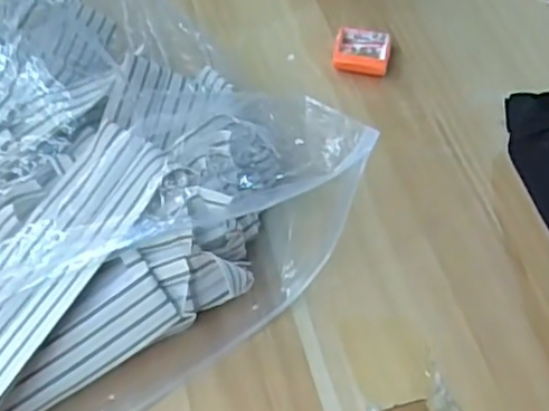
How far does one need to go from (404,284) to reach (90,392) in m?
0.162

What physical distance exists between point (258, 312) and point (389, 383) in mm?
72

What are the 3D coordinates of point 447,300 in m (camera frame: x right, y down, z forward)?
(0.087, 0.048, 0.362)

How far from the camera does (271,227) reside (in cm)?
38.4

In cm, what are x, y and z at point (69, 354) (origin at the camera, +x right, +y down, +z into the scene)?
(-8.8, 6.4, 31.1)

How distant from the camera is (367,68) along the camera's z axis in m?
0.441

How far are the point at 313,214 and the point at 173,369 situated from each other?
0.101m

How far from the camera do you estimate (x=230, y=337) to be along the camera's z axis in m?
0.352

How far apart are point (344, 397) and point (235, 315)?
6.6 centimetres

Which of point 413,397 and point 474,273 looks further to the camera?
point 474,273

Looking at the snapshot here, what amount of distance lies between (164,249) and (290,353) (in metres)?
0.079

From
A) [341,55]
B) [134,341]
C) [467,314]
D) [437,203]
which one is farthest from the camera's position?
[341,55]

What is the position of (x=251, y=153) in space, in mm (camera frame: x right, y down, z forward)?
(-12, -26, 367)

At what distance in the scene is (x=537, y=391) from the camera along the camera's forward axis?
33.7 cm

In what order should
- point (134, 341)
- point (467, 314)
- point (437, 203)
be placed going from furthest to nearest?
point (437, 203)
point (467, 314)
point (134, 341)

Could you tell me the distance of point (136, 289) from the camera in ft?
1.058

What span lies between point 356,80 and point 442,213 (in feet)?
0.351

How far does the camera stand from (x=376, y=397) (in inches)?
13.22

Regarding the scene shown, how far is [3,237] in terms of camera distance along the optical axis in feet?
1.106

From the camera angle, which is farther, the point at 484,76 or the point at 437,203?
the point at 484,76

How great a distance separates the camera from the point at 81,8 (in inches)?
16.63

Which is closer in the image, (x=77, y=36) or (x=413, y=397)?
(x=413, y=397)

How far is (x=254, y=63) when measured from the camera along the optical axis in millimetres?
451
